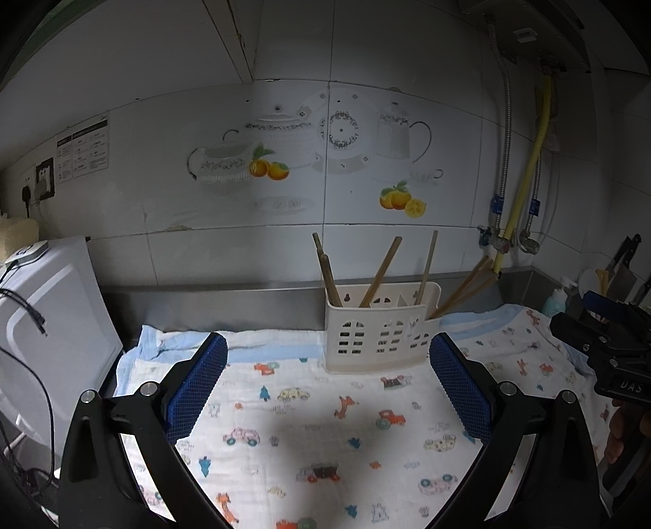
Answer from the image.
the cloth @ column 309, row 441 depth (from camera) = 28.2 cm.
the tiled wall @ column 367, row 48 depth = 31.3 cm.
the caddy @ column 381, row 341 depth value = 37.7 cm.
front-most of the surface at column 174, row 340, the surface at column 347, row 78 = The surface at column 347, row 78.
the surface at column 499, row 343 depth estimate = 45.2 cm.
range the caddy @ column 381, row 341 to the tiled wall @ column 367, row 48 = 49.9 cm.
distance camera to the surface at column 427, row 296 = 42.2 cm.
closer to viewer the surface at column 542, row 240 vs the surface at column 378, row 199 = The surface at column 378, row 199.
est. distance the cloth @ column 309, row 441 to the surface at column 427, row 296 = 30.8 cm.
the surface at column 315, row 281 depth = 47.5 cm.
